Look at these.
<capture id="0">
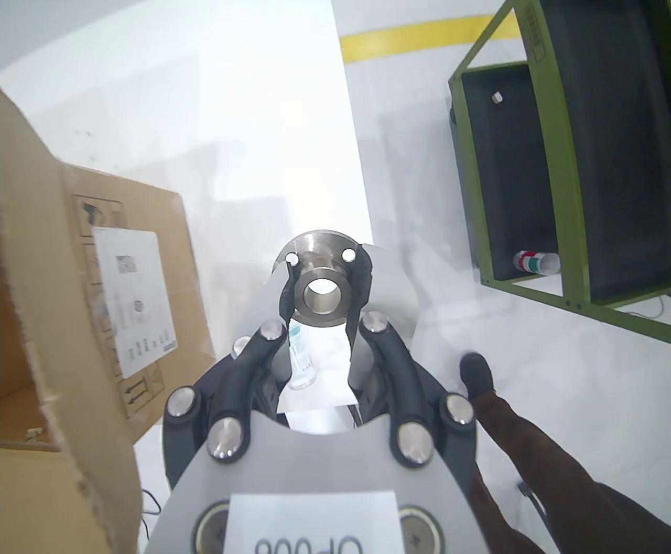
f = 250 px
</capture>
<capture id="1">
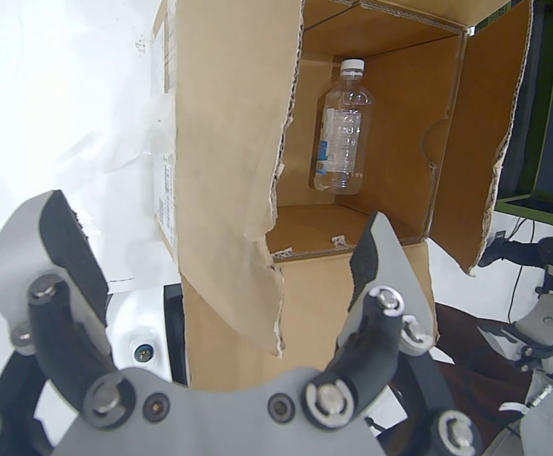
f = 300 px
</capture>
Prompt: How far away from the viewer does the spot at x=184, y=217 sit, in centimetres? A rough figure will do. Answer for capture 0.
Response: 33 centimeters

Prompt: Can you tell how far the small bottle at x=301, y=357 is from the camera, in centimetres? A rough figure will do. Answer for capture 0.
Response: 34 centimeters

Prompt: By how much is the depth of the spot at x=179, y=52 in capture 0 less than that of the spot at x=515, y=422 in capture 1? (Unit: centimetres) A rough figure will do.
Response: 45 centimeters

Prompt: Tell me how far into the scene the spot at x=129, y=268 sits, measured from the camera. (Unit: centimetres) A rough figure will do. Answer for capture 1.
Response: 37 centimeters

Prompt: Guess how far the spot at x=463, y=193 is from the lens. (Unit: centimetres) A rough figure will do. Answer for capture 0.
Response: 90 centimeters

